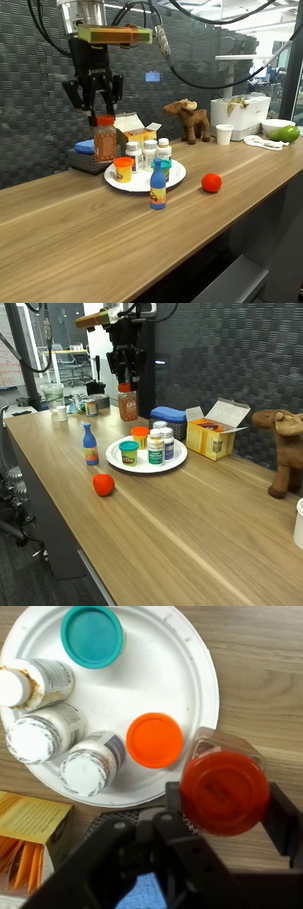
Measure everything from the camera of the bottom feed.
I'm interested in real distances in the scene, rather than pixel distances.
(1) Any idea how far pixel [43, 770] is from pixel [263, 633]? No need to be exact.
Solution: 10 in
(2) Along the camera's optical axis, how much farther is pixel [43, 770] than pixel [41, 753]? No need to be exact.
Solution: 3 in
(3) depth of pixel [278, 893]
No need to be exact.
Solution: 3 in
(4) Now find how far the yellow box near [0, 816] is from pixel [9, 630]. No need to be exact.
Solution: 7 in
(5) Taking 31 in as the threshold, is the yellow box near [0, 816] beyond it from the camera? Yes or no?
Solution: No
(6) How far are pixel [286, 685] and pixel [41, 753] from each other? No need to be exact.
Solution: 9 in
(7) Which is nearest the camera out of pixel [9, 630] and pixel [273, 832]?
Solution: Pixel [273, 832]
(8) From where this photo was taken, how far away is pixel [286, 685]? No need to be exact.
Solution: 12 in
